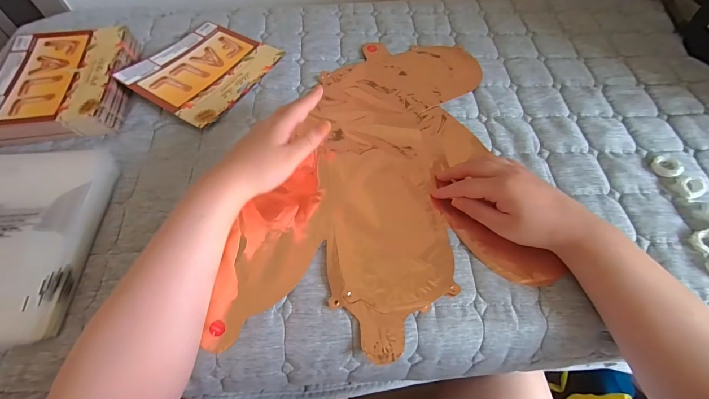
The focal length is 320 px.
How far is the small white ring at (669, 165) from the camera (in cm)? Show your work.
Edges: (650, 163), (684, 171)
Real span ≈ 4.4 cm
Span in pixels = √((684 − 650)² + (171 − 163)²) = 35 px
Distance from the camera = focal length × real span / span in pixels = 320 × 4.4 / 35 = 40.2 cm
